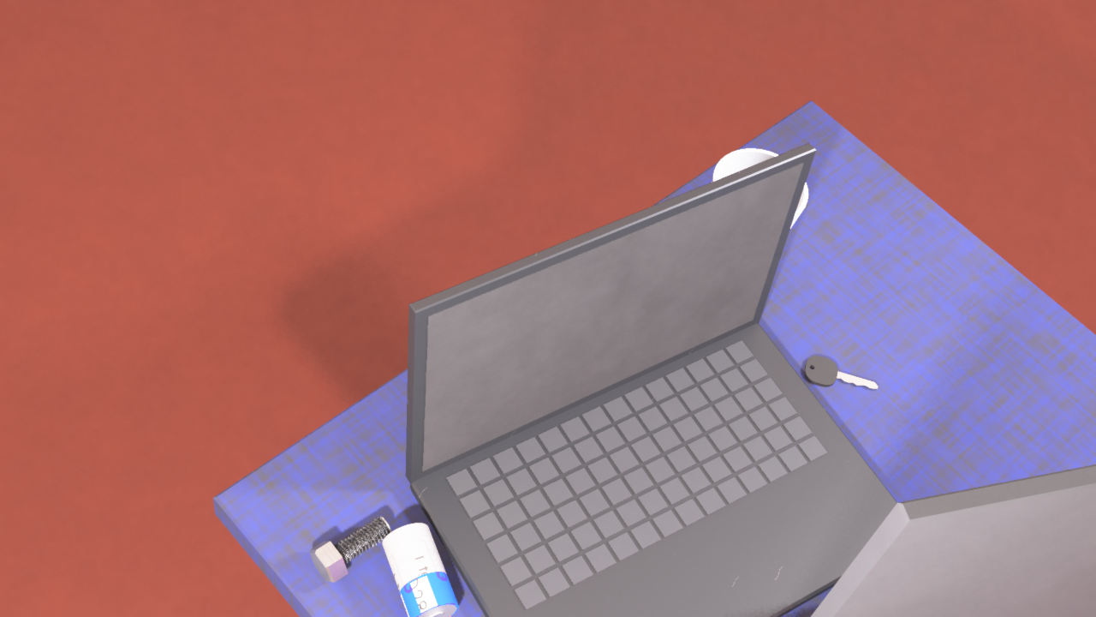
Out of the key at (830, 373) and the battery at (419, 572), which one is the farther away?
key
How far from the camera would you say the laptop at (635, 422) is? In m, please. Leave out the unit.
1.016
Would the point at (636, 295) be more than 2 m from the camera in this shot? True or false?
false
depth of the bolt at (348, 549)
In m, please. Leave out the unit.
0.921
Camera distance of the point at (849, 299)? In m, please. Leave out the unit.
1.127
Report the depth value at the point at (708, 518). In m, please. Leave out the unit.
0.980
Between the battery at (419, 572) and the bolt at (348, 549), how far is it? In m, please. Leave out the unit.
0.054
